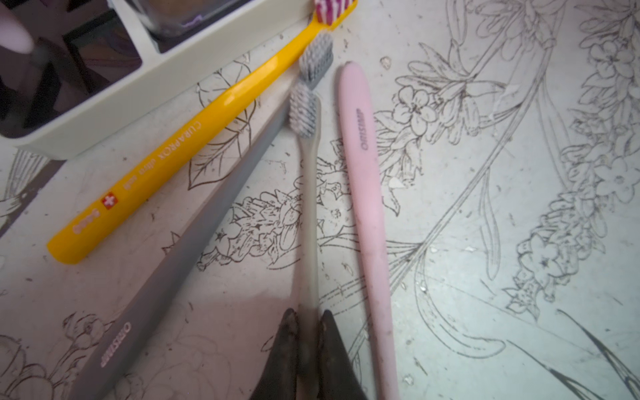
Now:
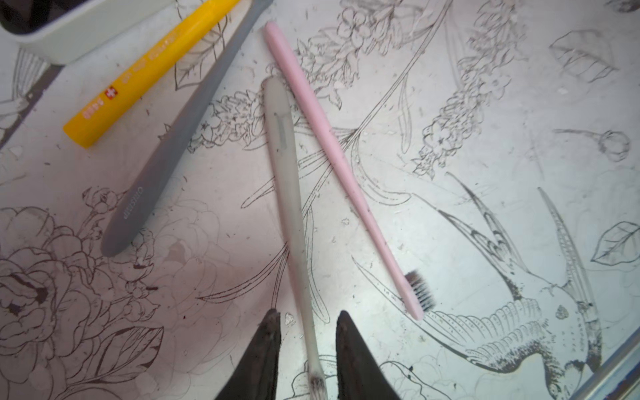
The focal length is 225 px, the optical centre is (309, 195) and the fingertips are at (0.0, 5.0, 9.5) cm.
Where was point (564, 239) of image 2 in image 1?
out of view
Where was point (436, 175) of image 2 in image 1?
[542, 314]
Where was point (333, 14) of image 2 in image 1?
[386, 94]
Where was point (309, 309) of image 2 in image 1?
out of view
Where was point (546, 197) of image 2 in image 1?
out of view
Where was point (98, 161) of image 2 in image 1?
[88, 278]
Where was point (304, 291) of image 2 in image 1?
out of view
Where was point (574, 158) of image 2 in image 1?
out of view
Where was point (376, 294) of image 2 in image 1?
out of view
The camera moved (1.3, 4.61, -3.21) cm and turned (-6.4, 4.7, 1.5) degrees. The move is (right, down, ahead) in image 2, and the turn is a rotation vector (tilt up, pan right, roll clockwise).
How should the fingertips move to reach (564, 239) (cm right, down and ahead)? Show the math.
Match in image 1: out of view, so can't triangulate
Depth ≈ 14.6 cm
Right of the camera ≈ 16.7 cm
Down from the camera ≈ 2.7 cm
From the fingertips = (right, down, depth) - fingertips = (16.7, 2.7, 14.6) - (0.0, 5.0, 9.5) = (16.7, -2.3, 5.1) cm
If I closed now, would that point be between the fingertips? no
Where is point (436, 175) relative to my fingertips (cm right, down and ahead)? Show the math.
Match in image 1: (542, 314)
Lens distortion: small
Corrected for the turn = (542, 314) rotated by (6.4, -4.7, -1.5) degrees = (500, 271)
Shift in y = 271 - 175 = 96 px
Pixels from centre = 271 - 195 = 76 px
Depth = (focal length * move down - pixels from centre * move ahead) / shift = (225 * 4.61 - 76 * (-3.21)) / 96 = (1037.25 - (-243.96)) / 96 = 1281.21 / 96 = 13.3 cm
Right of the camera = (x - centre x) * depth / focal length = (436 - 309) * 13.3 / 225 = 7.5 cm
Down from the camera = (y - centre y) * depth / focal length = (175 - 195) * 13.3 / 225 = -1.2 cm
From the fingertips = (right, down, depth) - fingertips = (7.5, -1.2, 13.3) - (0.0, 5.0, 9.5) = (7.5, -6.2, 3.8) cm
If I closed now, would that point be between the fingertips? no
